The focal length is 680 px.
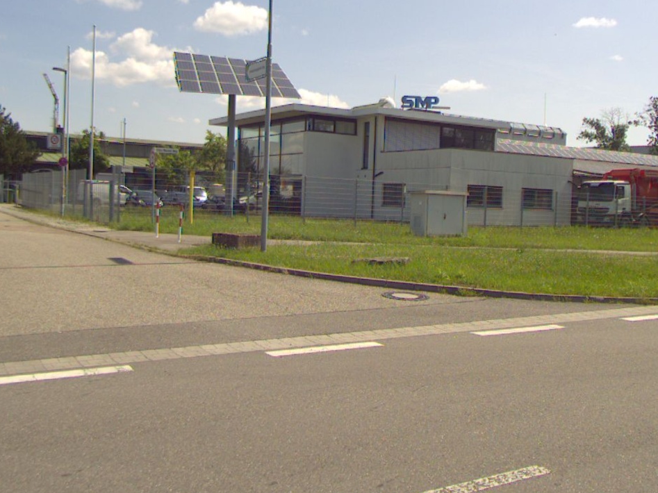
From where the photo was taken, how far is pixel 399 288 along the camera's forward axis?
11759mm

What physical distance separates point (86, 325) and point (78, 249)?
7604 millimetres

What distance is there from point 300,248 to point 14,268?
5809 millimetres

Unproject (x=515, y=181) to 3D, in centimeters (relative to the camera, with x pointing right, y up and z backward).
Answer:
(1117, 379, -4112)

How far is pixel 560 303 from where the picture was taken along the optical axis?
37.1 ft

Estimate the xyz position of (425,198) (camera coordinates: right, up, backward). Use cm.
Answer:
(366, 176, -2598)

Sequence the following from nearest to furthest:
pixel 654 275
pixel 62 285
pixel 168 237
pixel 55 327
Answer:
pixel 55 327
pixel 62 285
pixel 654 275
pixel 168 237

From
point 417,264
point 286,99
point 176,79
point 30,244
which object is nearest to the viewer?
point 417,264

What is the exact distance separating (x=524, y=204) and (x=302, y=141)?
14.3m

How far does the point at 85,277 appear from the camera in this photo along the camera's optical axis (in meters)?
11.4

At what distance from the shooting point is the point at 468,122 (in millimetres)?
47549

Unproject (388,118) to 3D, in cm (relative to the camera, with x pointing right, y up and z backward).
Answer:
(383, 791, -4365)

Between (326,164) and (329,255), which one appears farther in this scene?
(326,164)

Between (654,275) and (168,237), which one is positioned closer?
(654,275)

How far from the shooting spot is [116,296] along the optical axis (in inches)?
387

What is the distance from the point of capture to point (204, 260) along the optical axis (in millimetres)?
14109

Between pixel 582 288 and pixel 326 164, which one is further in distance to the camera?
pixel 326 164

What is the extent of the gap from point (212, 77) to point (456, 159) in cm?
1414

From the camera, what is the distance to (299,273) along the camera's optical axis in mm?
12896

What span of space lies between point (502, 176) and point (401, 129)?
7.46m

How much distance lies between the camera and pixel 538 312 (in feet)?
34.1

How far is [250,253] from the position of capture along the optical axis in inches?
566

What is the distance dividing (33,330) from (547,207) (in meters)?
39.1
